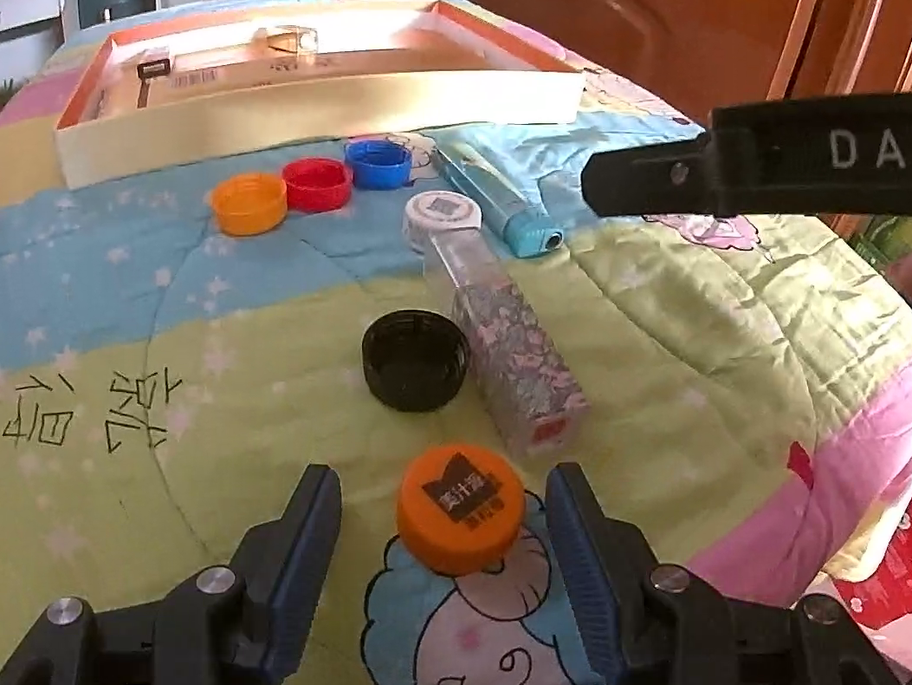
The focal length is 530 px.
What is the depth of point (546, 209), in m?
0.232
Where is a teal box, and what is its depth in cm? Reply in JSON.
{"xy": [496, 193], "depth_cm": 21.6}
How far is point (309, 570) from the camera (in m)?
0.090
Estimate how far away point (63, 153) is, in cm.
19.1
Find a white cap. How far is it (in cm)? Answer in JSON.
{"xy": [444, 219], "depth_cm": 19.2}
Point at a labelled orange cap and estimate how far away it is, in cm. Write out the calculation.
Position in the image: (462, 518)
Opposite edges: (398, 494), (521, 526)
Span in the image = √((521 - 398)² + (526 - 494)²) = 127 px
True span ≈ 2.8 cm
Distance = focal length × true span / span in the image = 530 × 2.8 / 127 = 11.7 cm
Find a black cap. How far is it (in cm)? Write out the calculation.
Position in the image: (416, 360)
Opposite edges: (362, 361), (468, 361)
Span in the image = 468 - 362 = 106 px
True span ≈ 3.0 cm
Distance = focal length × true span / span in the image = 530 × 3.0 / 106 = 15.0 cm
